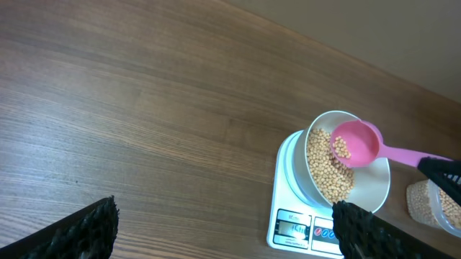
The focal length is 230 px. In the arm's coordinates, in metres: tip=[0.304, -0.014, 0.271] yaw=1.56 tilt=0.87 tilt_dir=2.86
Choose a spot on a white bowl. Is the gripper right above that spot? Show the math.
White bowl: at (372, 176)
Going straight down, the gripper lands at: (172, 217)
Error right in the image ≈ 0.325 m
Error up in the image ≈ 0.069 m
Image right, in the arm's axes = (cos(yaw), sin(yaw)) = (cos(1.56), sin(1.56)) = (0.011, 1.000)
Image up, in the arm's axes = (-sin(yaw), cos(yaw)) = (-1.000, 0.011)
Move = error right · image right + error up · image up = 0.325 · (0.011, 1.000) + 0.069 · (-1.000, 0.011) = (-0.065, 0.326) m
New position = tip + move = (0.304, -0.014) + (-0.065, 0.326) = (0.239, 0.312) m
Length of the move = √((-0.065)² + 0.326²) = 0.332 m
Lined up (within 0.02 m)? 0.332 ≥ 0.02, so no
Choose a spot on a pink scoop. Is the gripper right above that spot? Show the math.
Pink scoop: at (361, 134)
Going straight down, the gripper lands at: (172, 217)
Error right in the image ≈ 0.269 m
Error up in the image ≈ 0.124 m
Image right, in the arm's axes = (cos(yaw), sin(yaw)) = (cos(1.56), sin(1.56)) = (0.011, 1.000)
Image up, in the arm's axes = (-sin(yaw), cos(yaw)) = (-1.000, 0.011)
Move = error right · image right + error up · image up = 0.269 · (0.011, 1.000) + 0.124 · (-1.000, 0.011) = (-0.121, 0.270) m
New position = tip + move = (0.304, -0.014) + (-0.121, 0.270) = (0.183, 0.256) m
Length of the move = √((-0.121)² + 0.270²) = 0.296 m
Lined up (within 0.02 m)? 0.296 ≥ 0.02, so no
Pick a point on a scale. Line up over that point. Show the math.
Scale: at (300, 233)
Going straight down, the gripper lands at: (172, 217)
Error right in the image ≈ 0.208 m
Error up in the image ≈ -0.023 m
Image right, in the arm's axes = (cos(yaw), sin(yaw)) = (cos(1.56), sin(1.56)) = (0.011, 1.000)
Image up, in the arm's axes = (-sin(yaw), cos(yaw)) = (-1.000, 0.011)
Move = error right · image right + error up · image up = 0.208 · (0.011, 1.000) + (-0.023) · (-1.000, 0.011) = (0.025, 0.208) m
New position = tip + move = (0.304, -0.014) + (0.025, 0.208) = (0.329, 0.194) m
Length of the move = √(0.025² + 0.208²) = 0.209 m
Lined up before the move (within 0.02 m)? 0.209 ≥ 0.02, so no
